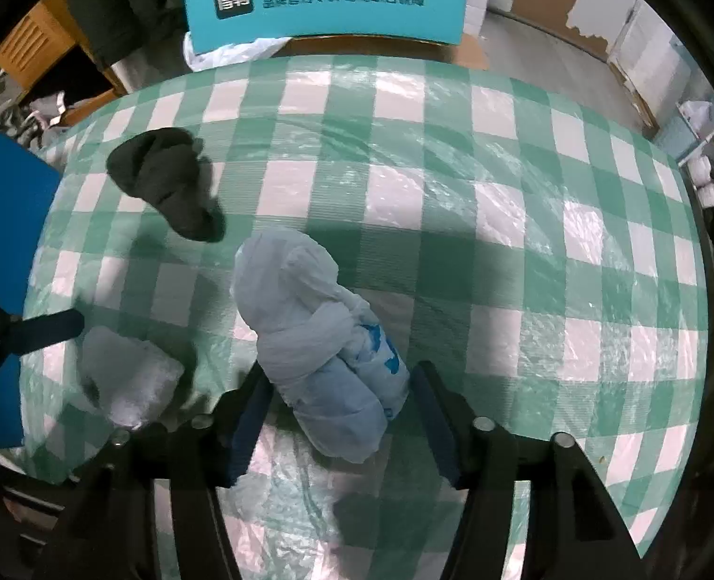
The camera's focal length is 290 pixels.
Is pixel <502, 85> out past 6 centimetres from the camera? Yes.
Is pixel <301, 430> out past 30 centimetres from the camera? No.
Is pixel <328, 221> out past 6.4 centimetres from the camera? Yes.
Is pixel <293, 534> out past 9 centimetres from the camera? Yes.
